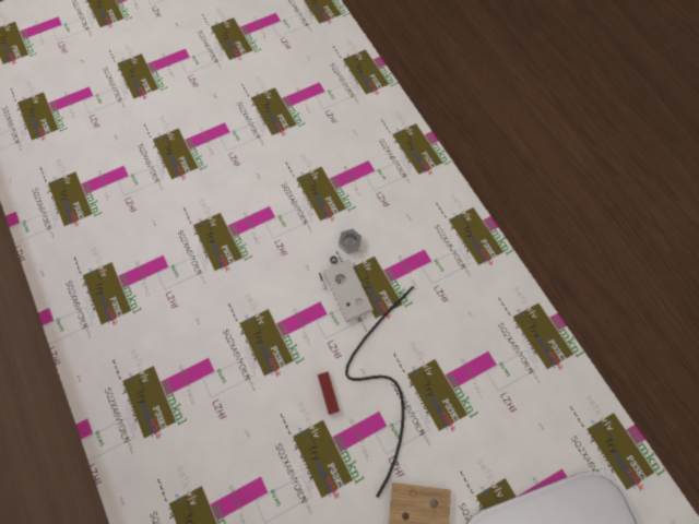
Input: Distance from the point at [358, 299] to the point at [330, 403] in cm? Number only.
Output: 19
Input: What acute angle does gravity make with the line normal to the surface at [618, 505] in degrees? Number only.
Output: 1
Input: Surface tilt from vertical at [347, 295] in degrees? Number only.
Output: 90
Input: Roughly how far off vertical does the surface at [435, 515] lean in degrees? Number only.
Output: 90
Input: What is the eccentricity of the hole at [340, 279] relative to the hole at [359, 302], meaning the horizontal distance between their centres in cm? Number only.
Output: 6
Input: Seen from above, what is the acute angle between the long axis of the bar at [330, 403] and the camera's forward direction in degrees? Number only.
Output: 17
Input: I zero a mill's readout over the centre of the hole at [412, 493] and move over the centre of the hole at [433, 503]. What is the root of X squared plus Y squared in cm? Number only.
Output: 4
